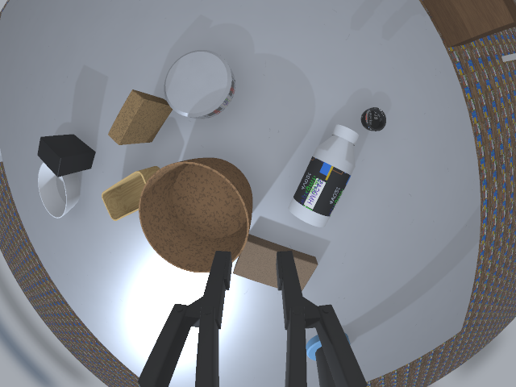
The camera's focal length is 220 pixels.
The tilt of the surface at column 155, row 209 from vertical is 2 degrees.
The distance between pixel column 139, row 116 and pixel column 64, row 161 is 15.1 centimeters.
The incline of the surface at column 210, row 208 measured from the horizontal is 0 degrees.
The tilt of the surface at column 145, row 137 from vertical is 0 degrees.
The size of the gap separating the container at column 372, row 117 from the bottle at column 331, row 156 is 2.3 centimeters.
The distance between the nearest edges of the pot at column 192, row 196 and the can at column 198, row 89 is 4.8 centimeters.
